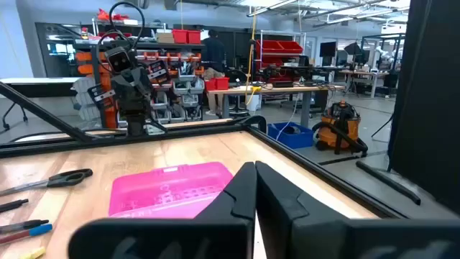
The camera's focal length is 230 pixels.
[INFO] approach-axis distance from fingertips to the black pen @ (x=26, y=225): 0.178 metres.
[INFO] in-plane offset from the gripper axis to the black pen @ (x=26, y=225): Left 0.319 metres, then down 0.200 metres.
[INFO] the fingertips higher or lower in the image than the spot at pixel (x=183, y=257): Higher.
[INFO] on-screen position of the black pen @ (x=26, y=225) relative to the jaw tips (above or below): Below.
